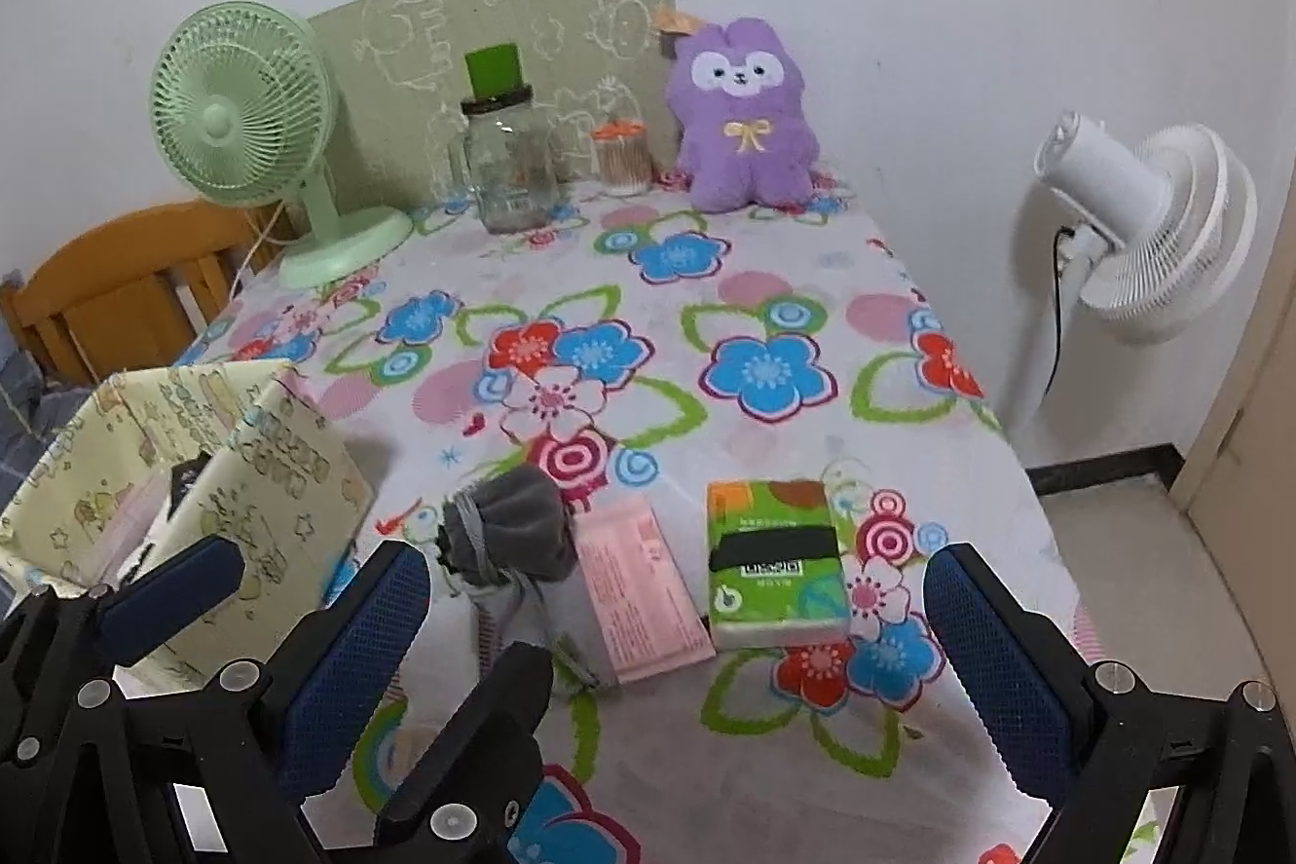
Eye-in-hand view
(1) Sliding the white fan straight sideways out of the frame, which way is the longer trip, left or right?
Solution: Left
(2) Cropping away the half of the image with the white fan, which half would be kept, right or left?
Solution: Left
(3) At a constant speed, which of the white fan or the pink packet at (649,621) would the camera reach sooner if heading straight for it?
Solution: The pink packet
(4) To make the pink packet at (649,621) as far from the camera as the white fan, which way would the pink packet at (649,621) need to move, away from the camera or toward the camera?
Solution: Away from the camera
